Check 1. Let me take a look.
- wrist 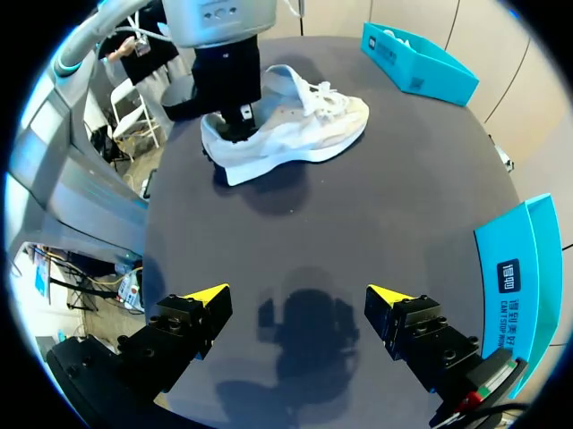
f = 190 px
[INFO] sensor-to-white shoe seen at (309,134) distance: 25.8 cm
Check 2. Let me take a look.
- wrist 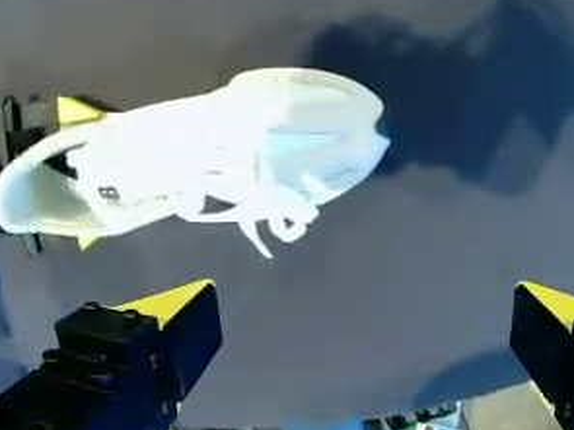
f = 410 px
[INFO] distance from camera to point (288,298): 37.2 cm
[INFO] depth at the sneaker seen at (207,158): 25.3 cm
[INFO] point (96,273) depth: 38.1 cm
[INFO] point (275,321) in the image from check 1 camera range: 23.0 cm
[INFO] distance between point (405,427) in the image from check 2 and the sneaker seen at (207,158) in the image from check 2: 101.3 cm
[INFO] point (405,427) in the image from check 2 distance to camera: 97.7 cm
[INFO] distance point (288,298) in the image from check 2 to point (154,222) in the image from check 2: 13.7 cm
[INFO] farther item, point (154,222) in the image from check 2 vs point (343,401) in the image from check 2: point (343,401) in the image from check 2
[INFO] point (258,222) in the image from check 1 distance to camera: 27.9 cm
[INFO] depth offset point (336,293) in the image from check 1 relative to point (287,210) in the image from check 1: -4.3 cm
